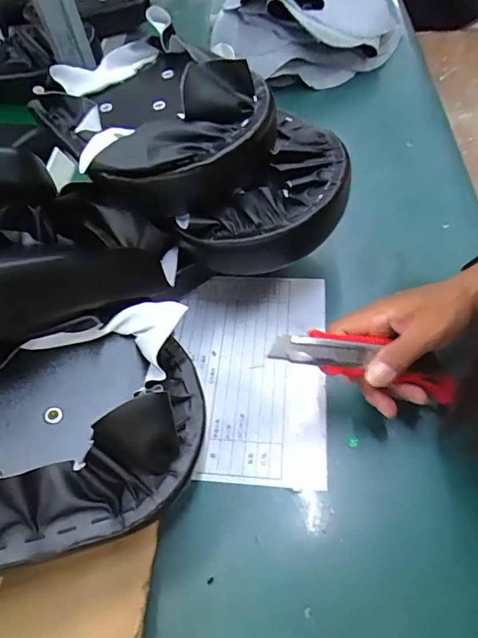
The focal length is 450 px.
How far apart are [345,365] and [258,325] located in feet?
0.43

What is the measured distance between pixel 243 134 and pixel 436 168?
29.6 centimetres

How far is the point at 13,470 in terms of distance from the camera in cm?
28.8

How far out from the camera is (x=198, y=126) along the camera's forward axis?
0.35m

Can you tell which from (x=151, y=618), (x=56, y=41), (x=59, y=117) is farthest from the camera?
(x=56, y=41)

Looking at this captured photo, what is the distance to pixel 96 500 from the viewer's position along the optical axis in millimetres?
285

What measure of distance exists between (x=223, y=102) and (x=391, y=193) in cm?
26.1

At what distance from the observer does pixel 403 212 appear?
50.1 centimetres

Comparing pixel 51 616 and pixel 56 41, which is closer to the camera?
pixel 51 616

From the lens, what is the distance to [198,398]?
13.33 inches

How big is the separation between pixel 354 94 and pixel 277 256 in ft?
1.46

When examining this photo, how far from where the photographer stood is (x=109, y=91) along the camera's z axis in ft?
1.40

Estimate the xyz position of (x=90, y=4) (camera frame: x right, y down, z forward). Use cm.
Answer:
(-27.8, -58.8, 84.5)

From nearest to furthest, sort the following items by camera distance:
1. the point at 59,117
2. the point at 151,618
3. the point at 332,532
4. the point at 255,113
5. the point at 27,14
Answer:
1. the point at 151,618
2. the point at 332,532
3. the point at 255,113
4. the point at 59,117
5. the point at 27,14

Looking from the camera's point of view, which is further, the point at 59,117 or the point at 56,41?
the point at 56,41

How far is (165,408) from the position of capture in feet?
0.94

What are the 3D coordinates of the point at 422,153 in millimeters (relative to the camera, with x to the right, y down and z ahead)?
(230, -206, 563)

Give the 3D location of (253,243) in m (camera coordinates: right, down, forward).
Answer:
(0.011, -0.061, 0.363)

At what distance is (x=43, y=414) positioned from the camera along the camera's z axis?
31.0 centimetres

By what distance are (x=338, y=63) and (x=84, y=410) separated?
61.5 centimetres

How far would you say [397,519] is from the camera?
33.0 centimetres

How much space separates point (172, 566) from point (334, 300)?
10.94 inches

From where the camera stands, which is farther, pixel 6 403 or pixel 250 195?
pixel 250 195
